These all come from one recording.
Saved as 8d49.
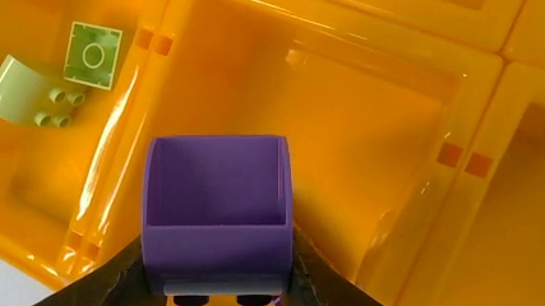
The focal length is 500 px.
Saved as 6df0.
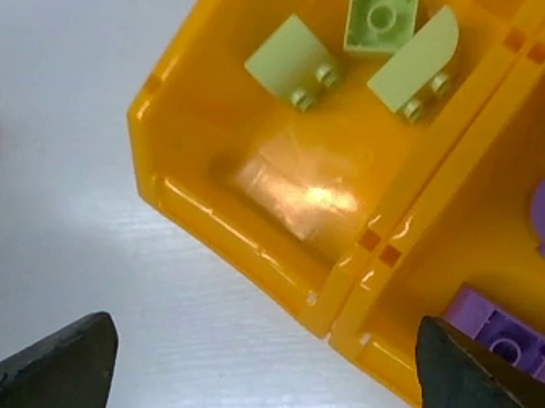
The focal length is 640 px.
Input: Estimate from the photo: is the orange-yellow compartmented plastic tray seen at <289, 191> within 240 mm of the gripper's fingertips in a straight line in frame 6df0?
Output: yes
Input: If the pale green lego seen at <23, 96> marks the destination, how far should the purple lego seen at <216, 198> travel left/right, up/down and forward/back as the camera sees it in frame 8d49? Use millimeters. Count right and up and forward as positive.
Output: -107, 47, 132
